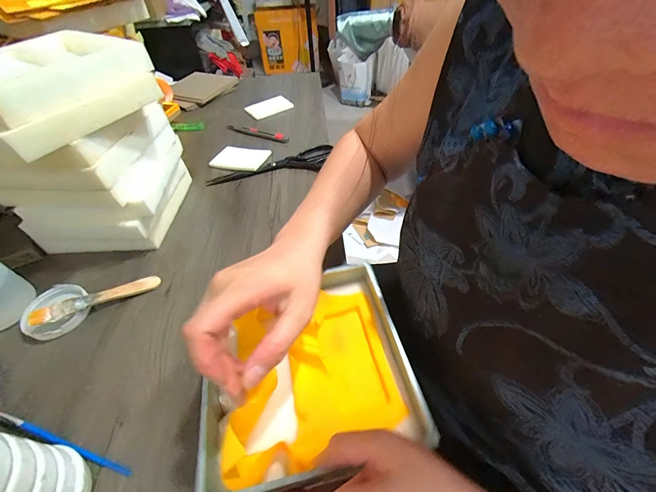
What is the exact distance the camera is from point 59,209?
407 millimetres

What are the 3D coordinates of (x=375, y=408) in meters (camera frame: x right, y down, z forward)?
(0.042, 0.144, 0.276)

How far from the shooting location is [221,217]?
20.07 inches

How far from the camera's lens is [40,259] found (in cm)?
45.7

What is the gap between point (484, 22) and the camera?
8.31 inches

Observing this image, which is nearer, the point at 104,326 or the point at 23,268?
the point at 104,326

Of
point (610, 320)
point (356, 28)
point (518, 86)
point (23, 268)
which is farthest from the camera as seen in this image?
point (356, 28)

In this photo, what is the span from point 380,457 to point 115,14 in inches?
28.11

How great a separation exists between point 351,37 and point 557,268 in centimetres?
121.5

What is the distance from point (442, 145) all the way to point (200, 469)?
12.11 inches

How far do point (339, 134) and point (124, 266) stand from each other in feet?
7.690

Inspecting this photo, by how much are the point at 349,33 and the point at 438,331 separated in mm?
1183

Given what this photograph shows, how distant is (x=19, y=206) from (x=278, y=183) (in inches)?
14.00

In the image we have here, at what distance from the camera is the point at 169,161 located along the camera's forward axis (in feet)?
1.601

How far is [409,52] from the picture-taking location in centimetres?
101.2

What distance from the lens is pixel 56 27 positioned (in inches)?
17.01

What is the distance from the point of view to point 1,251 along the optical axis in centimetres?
44.1

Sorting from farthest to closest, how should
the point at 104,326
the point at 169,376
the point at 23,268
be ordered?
the point at 23,268
the point at 104,326
the point at 169,376

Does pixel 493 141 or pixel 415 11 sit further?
pixel 415 11

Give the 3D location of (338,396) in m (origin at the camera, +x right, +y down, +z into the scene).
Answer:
(0.009, 0.138, 0.284)

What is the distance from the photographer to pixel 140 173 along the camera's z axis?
419mm

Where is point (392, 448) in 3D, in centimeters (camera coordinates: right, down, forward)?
(4.1, 12.9, 19.8)

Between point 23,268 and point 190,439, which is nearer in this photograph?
point 190,439
